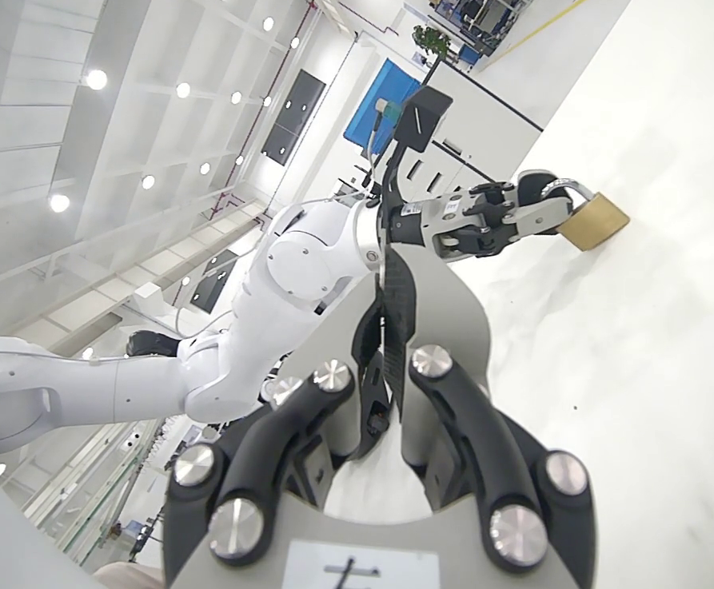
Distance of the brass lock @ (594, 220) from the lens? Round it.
12 inches
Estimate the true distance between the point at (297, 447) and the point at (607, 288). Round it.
11 inches
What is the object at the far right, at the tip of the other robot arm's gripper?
It is a gold-coloured padlock with a silver shackle.
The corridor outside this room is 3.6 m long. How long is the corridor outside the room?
3.6 m
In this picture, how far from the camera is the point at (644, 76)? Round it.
14 inches
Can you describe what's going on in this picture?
A white robot arm with a grey and black gripper is holding or touching a padlock over a pale surface, seen from another gripper in the foreground. The view is tilted, and behind the arm is a bright indoor space with ceiling lights, cabinets and a plant.
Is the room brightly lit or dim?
Brightly lit, with many ceiling lights.
